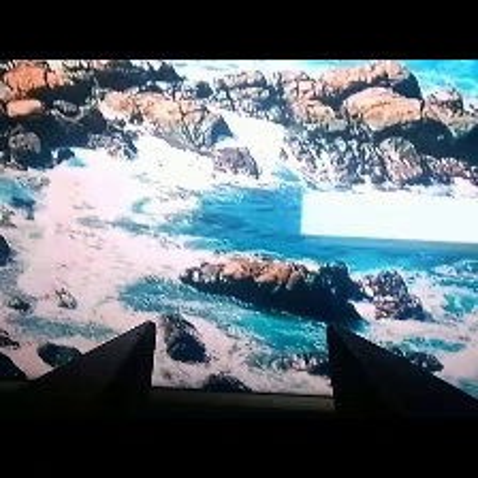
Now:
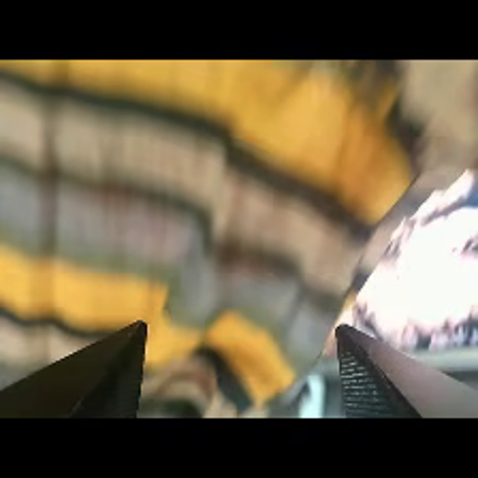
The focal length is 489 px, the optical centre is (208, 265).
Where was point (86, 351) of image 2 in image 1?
on the gripper
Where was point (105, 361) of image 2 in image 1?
on the gripper
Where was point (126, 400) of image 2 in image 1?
on the gripper
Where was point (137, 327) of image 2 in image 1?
on the gripper
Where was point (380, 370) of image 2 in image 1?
on the gripper
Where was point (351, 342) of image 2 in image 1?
on the gripper
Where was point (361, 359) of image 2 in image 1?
on the gripper
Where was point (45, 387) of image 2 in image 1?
on the gripper
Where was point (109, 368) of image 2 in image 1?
on the gripper
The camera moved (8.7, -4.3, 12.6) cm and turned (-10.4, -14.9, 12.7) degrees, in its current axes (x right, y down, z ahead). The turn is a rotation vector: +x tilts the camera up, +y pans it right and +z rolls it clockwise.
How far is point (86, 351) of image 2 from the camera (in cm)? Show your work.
Same point in image 1: it moves with the camera, so can't triangulate
Depth by eye ≈ 13.7 cm
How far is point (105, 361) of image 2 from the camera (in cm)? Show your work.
Same point in image 1: it moves with the camera, so can't triangulate
Depth by eye ≈ 12.9 cm
